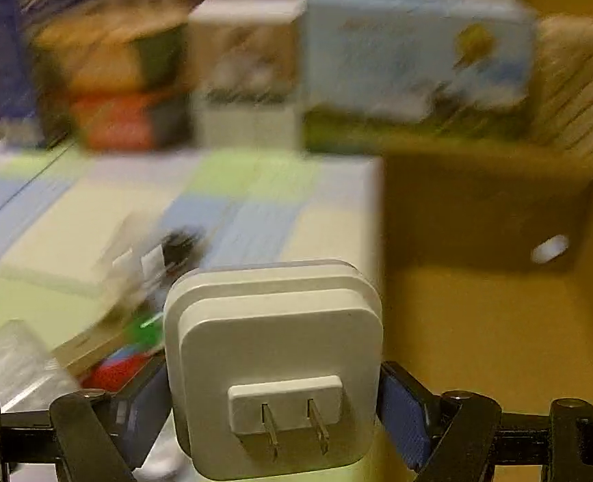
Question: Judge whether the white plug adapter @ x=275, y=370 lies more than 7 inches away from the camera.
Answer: No

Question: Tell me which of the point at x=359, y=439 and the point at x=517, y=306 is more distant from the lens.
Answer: point at x=517, y=306

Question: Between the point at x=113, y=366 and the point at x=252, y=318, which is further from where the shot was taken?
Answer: point at x=113, y=366

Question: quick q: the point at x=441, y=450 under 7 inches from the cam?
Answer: Yes

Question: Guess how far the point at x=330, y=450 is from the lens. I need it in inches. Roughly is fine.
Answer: 5

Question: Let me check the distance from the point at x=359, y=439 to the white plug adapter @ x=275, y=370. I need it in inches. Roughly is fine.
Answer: 1

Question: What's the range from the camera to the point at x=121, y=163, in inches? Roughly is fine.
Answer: 25

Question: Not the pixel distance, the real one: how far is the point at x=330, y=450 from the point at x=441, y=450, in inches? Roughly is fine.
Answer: 2

